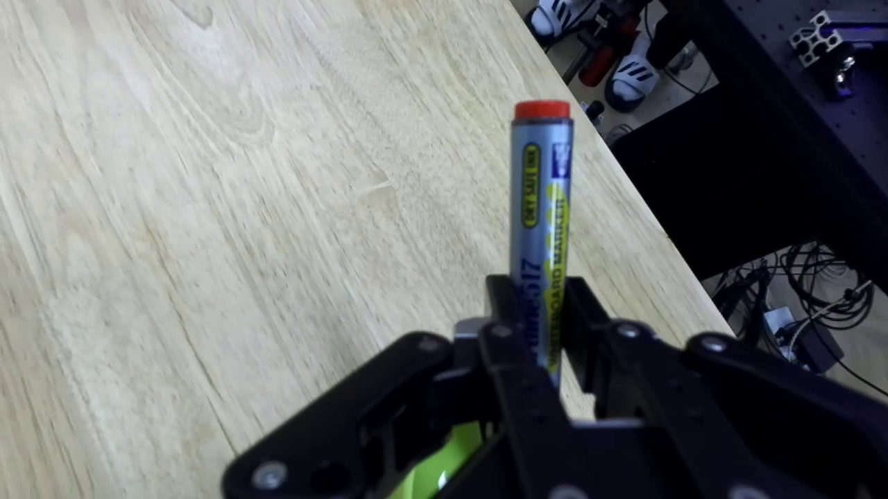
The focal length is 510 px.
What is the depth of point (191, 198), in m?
0.297
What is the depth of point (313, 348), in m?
0.290
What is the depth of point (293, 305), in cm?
29.4
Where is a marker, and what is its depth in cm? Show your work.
Pixel: (540, 208)
Edge pixels: (510, 241), (567, 244)
Apparent size = sqrt((567 - 510)^2 + (244 - 241)^2) = 57 px
Real size: about 1.7 cm
Depth = focal length * real size / apparent size = 510 * 1.7 / 57 = 15.2 cm
